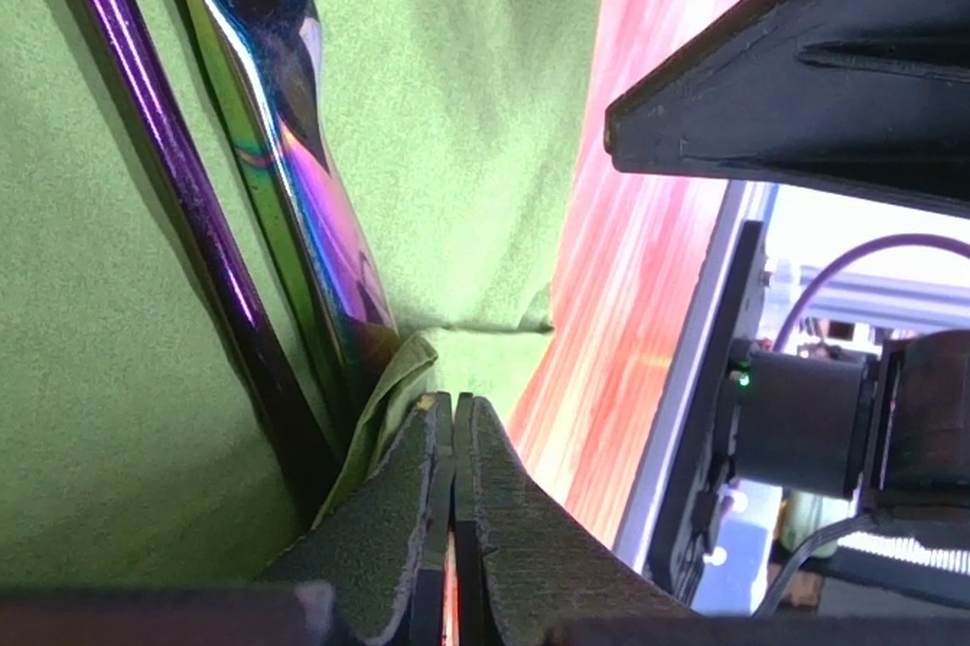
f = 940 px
Compared with the jaws, the iridescent utensil at pixel (269, 97) is off to the left.
Compared with the jaws, the purple-handled utensil at pixel (150, 120) is off to the left.
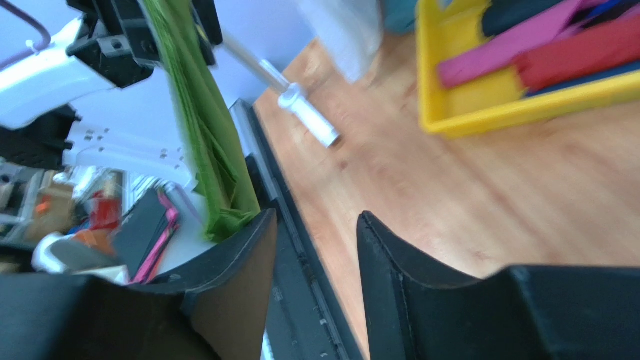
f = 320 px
Compared with the jaws, the tray at pixel (480, 116) is off to the right.
